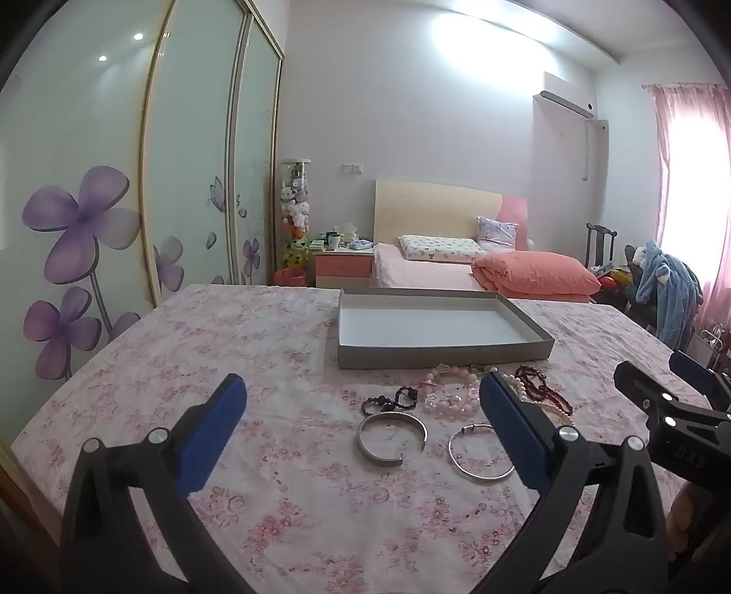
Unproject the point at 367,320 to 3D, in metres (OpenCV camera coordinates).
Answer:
(0.004, 0.038, 0.467)

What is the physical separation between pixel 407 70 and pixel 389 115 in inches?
20.51

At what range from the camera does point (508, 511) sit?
15.6 centimetres

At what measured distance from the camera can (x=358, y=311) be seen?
49.9cm

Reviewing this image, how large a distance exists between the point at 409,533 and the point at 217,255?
5.130 ft

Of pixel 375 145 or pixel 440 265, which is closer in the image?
pixel 440 265

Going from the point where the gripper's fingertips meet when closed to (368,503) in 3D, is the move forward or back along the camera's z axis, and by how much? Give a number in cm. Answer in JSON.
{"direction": "forward", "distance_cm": 4.5}

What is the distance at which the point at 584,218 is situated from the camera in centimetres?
235.7

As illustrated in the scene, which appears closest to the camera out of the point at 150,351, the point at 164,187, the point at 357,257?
the point at 150,351

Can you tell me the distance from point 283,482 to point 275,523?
41 mm

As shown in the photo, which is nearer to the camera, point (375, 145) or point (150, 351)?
point (150, 351)

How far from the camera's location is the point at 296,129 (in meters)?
2.059

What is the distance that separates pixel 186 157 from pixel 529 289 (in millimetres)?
1772

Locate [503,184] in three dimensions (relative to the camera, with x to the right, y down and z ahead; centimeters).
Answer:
(131.1, -107.0, 225.6)

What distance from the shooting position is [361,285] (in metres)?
2.213

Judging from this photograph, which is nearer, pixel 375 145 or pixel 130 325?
pixel 130 325

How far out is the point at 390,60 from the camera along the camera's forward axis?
1836 millimetres

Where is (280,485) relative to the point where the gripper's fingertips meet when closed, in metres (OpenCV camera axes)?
(-0.068, 0.117, 0.053)

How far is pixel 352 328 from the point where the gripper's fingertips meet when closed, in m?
0.312

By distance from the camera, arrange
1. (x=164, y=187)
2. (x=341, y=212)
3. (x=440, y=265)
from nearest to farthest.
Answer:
(x=164, y=187)
(x=440, y=265)
(x=341, y=212)

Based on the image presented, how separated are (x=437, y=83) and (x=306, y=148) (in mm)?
1341

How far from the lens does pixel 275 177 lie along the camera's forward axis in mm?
2158

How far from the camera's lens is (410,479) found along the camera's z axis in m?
0.199

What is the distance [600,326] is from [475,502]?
556mm

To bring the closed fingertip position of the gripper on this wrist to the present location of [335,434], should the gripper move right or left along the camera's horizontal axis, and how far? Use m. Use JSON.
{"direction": "left", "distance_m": 0.028}

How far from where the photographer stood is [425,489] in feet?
0.618

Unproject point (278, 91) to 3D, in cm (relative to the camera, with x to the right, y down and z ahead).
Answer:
(-75.8, -182.6, 189.7)
